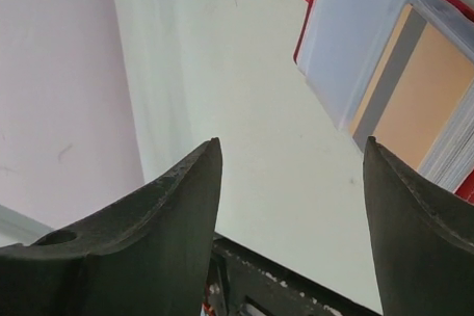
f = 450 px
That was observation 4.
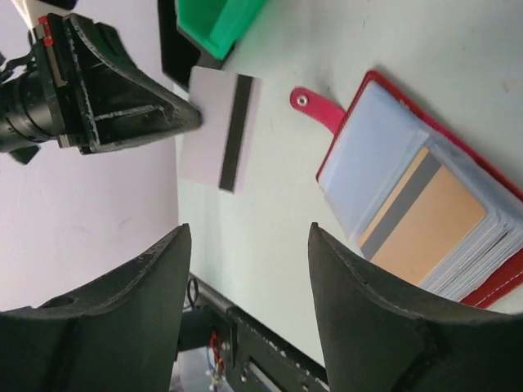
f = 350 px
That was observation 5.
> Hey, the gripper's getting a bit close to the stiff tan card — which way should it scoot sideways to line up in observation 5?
right
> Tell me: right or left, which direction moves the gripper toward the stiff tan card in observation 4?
right
